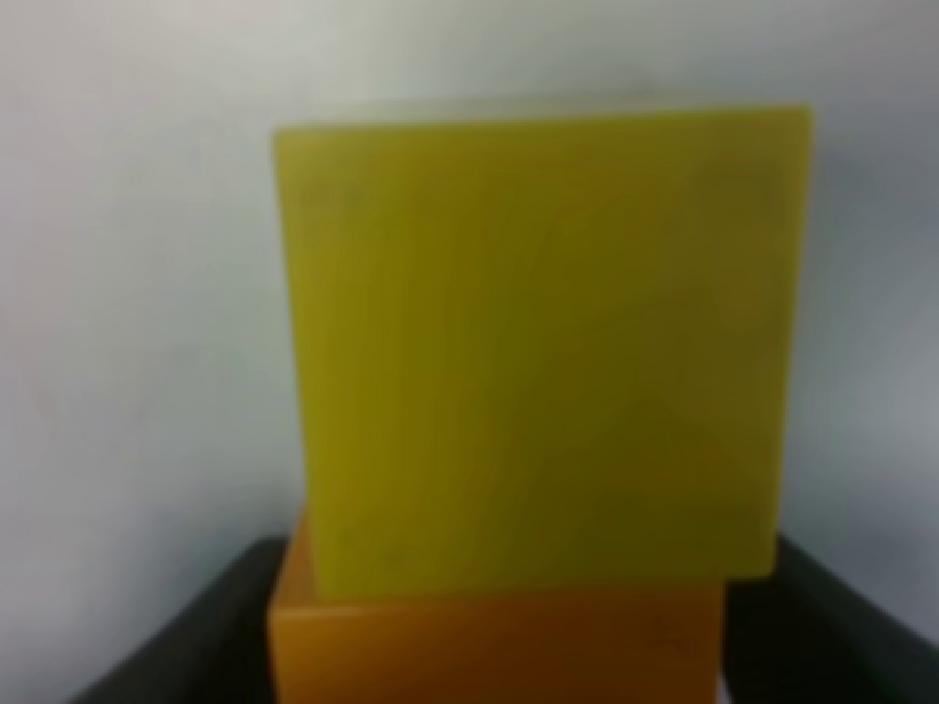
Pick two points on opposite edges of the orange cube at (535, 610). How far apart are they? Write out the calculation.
True span ≈ 4.6 cm
Endpoints: (269, 610), (722, 610)
Span in the image = 722 - 269 = 453 px
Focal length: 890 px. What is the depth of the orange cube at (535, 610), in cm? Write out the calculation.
Distance = focal length * true span / span in the image = 890 * 4.6 / 453 = 9.0 cm
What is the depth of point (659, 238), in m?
0.077
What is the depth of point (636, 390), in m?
0.082
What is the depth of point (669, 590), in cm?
9.0
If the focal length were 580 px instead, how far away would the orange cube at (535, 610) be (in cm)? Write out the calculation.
Distance = focal length * true span / span in the image = 580 * 4.6 / 453 = 5.9 cm
